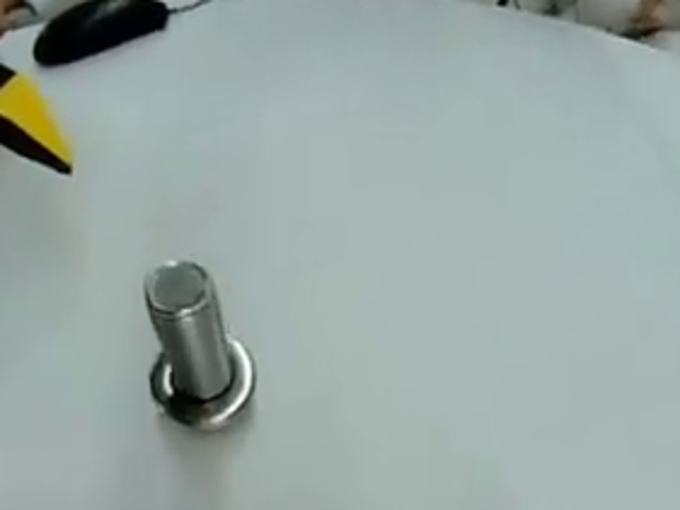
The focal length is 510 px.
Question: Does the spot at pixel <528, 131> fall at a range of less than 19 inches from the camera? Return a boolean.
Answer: true

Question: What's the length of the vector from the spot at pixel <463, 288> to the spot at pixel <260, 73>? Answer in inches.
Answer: 7.9 inches

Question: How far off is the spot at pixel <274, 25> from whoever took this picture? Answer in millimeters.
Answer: 381 millimeters

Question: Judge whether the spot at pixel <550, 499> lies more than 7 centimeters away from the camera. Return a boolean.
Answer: true

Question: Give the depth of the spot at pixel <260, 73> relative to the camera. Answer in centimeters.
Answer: 32.6 centimeters

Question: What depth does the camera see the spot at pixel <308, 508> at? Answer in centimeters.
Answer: 15.4 centimeters

